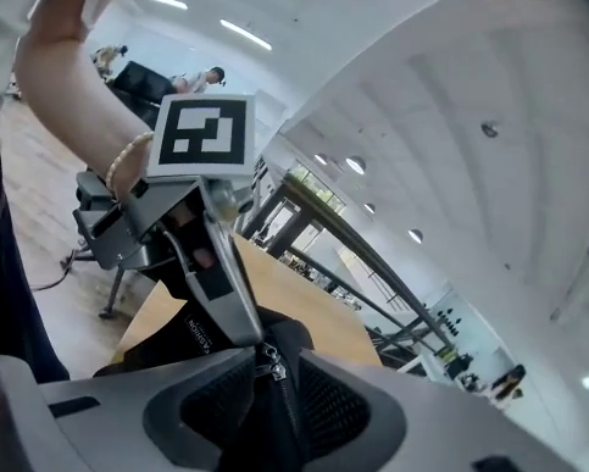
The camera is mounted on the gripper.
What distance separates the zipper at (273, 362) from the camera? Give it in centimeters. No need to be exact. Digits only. 12
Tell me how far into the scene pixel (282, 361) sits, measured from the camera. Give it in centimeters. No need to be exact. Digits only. 12
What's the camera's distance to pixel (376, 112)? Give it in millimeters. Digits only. 3699
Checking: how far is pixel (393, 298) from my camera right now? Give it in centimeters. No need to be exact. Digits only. 549
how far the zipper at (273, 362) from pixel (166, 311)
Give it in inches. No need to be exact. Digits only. 8
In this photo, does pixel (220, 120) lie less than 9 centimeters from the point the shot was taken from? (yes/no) No.
